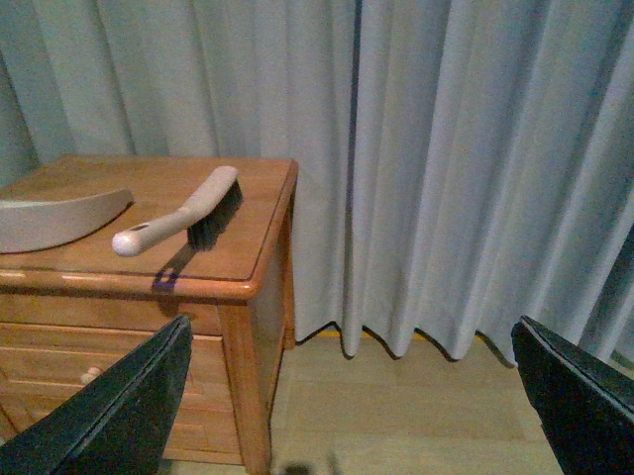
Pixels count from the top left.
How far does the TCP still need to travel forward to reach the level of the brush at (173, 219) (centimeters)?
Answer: 29.0 cm
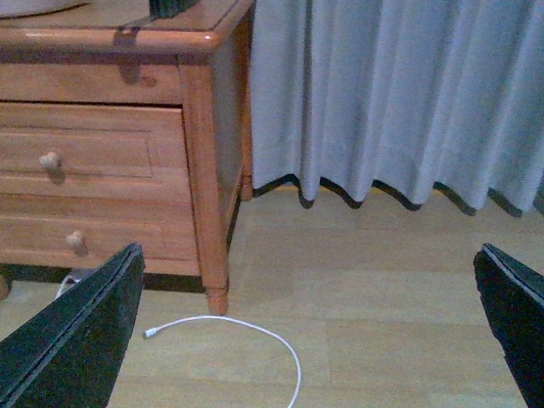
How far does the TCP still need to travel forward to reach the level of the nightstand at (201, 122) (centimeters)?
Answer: 38.9 cm
